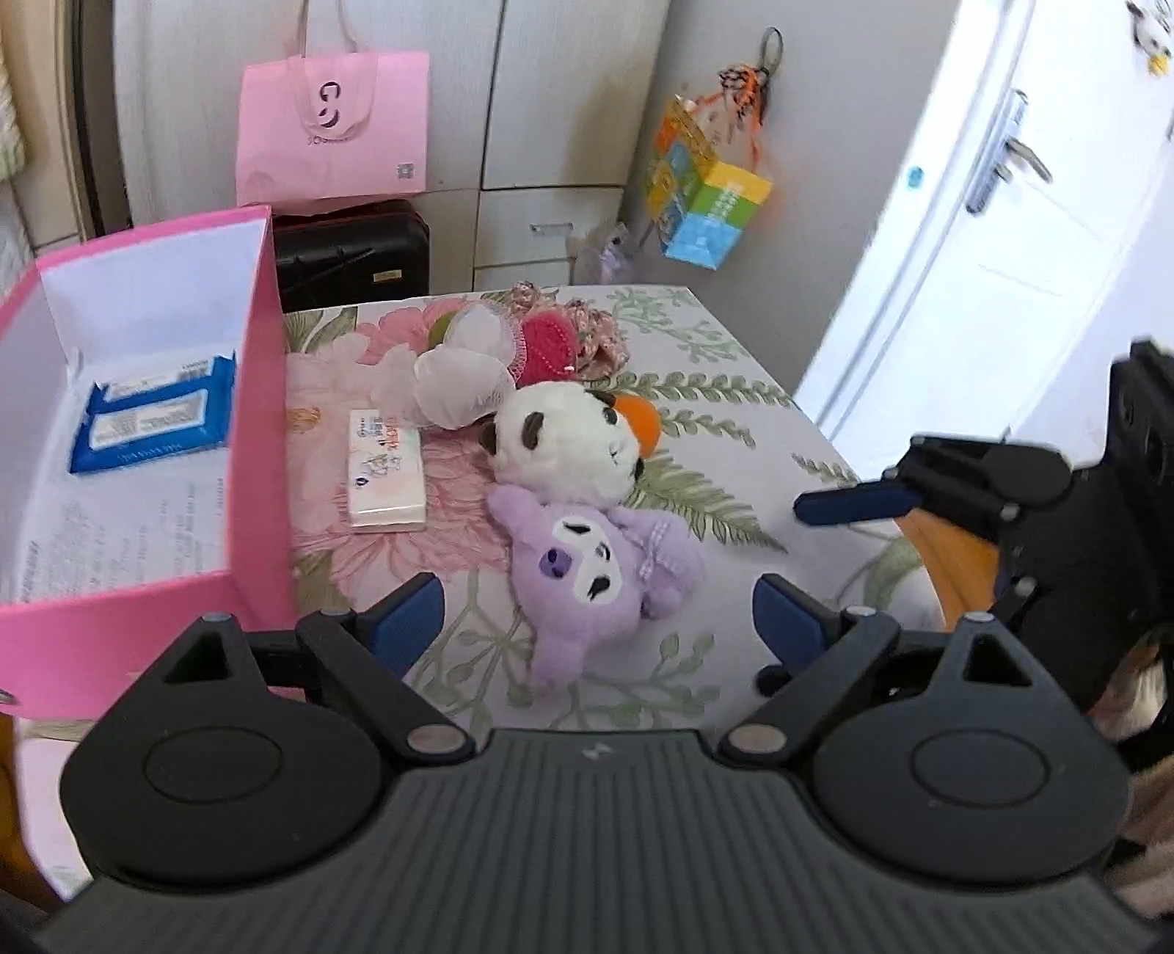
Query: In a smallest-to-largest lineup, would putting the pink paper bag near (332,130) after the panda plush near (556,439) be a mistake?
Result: No.
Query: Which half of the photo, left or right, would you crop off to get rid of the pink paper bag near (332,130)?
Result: Left.
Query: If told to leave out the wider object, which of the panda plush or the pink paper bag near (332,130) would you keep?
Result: The panda plush.
